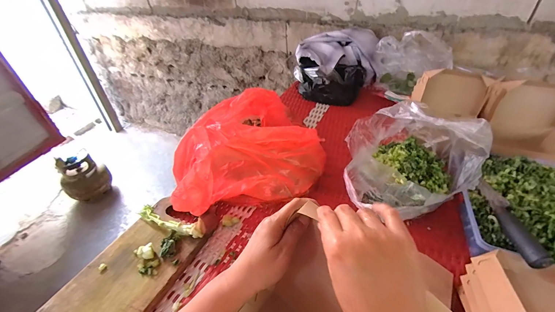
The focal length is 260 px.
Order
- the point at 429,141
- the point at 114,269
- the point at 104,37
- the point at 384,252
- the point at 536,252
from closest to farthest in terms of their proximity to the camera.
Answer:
the point at 384,252 → the point at 536,252 → the point at 114,269 → the point at 429,141 → the point at 104,37

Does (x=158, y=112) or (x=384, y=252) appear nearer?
(x=384, y=252)

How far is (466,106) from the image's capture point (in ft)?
1.954

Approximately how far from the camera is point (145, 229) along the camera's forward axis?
0.491 metres

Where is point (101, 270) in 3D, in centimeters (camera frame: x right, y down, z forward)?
(-29.0, 18.9, 42.5)

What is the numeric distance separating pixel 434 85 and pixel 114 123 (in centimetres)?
253.9

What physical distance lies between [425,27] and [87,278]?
1.307 meters

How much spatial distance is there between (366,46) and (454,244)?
0.722 metres

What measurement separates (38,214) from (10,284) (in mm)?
422

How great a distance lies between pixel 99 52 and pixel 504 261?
2406 millimetres

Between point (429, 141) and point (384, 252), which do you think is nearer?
point (384, 252)

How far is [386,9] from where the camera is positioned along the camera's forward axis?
1.076m

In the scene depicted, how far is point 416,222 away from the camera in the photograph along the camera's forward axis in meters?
0.493

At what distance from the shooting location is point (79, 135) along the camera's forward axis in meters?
1.991

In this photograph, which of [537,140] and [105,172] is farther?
[105,172]

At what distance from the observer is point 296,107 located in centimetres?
86.9

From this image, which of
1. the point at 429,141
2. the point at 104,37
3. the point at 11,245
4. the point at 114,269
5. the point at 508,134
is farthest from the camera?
the point at 104,37

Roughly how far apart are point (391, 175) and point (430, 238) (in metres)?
0.131

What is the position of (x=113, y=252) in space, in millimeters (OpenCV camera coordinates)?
(-286, 170, 452)

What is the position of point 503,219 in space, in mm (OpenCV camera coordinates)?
(359, 100, 410)

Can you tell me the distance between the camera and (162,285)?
1.332 ft

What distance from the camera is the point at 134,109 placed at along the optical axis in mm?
2100

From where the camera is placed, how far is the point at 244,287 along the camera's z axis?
0.288m
